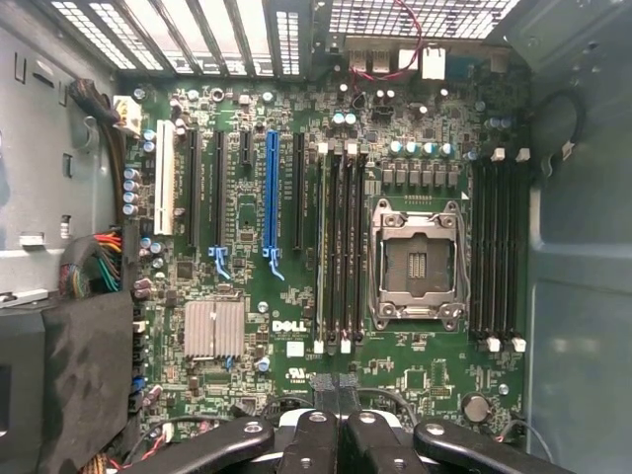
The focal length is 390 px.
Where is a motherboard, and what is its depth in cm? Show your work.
Position in the image: (330, 226)
Endpoints: (139, 240), (525, 248)
Size in the image = √((525 − 139)² + (248 − 240)²) = 386 px
Actual size ≈ 30.7 cm
Depth = focal length × actual size ÷ size in the image = 390 × 30.7 ÷ 386 = 31.0 cm
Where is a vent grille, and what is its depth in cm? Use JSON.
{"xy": [444, 19], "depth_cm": 25.3}
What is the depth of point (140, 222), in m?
0.301
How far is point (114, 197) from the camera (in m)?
0.303
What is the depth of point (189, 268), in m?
0.306
